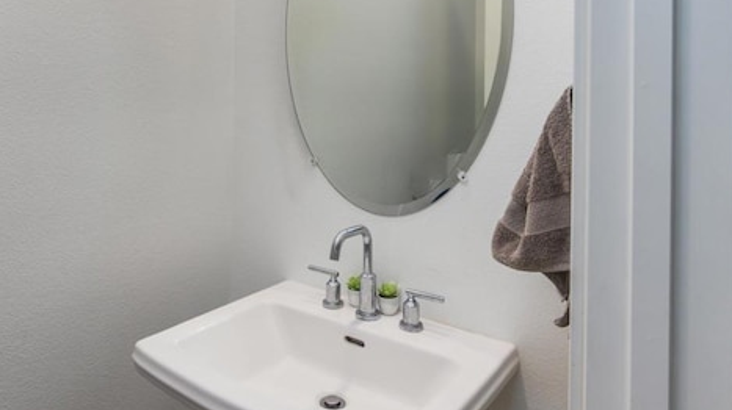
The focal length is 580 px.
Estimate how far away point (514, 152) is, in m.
1.10
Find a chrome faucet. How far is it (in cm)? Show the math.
Position in the image: (367, 269)
Edge pixels: (350, 227), (373, 318)
Size in pixels = sqrt((373 - 350)^2 + (318 - 227)^2) = 94 px
True size: about 19.7 cm
Depth = focal length * true size / size in pixels = 580 * 19.7 / 94 = 121.6 cm
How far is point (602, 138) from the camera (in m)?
0.51
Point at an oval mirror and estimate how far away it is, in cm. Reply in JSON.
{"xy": [400, 22], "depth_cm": 127.2}
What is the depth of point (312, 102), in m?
1.40
